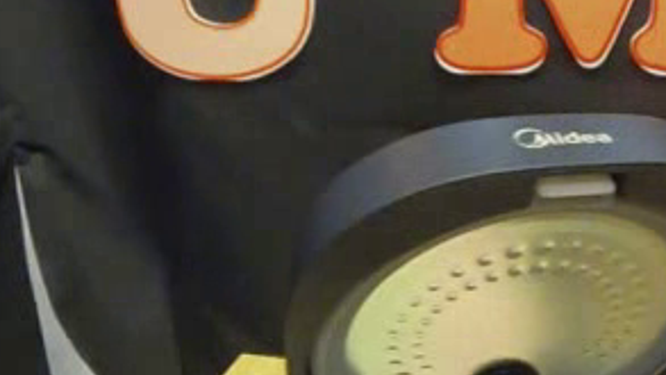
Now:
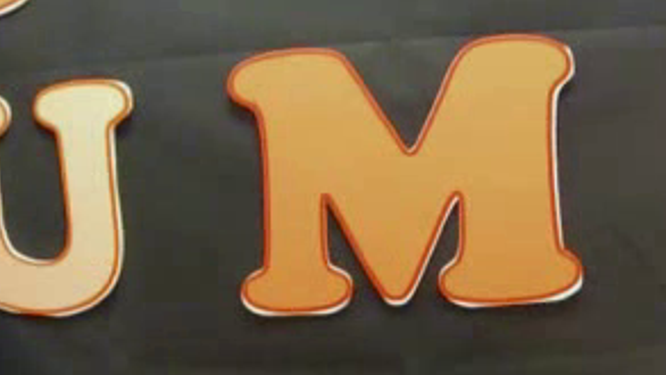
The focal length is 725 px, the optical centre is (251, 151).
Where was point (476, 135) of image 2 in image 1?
out of view
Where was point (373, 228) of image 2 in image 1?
out of view
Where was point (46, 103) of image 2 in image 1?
out of view
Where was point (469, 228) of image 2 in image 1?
out of view
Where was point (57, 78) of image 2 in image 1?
out of view
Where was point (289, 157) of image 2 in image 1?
out of view
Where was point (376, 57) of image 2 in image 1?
out of view
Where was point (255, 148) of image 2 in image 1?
out of view
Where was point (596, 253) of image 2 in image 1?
out of view
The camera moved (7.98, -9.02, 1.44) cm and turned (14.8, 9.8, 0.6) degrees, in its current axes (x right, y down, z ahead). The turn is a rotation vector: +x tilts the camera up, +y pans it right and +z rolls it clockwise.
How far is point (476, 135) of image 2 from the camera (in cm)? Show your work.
In image 1: out of view, so can't triangulate
Depth ~ 72.6 cm
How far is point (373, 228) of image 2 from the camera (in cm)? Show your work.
In image 1: out of view, so can't triangulate
Depth ~ 75.2 cm
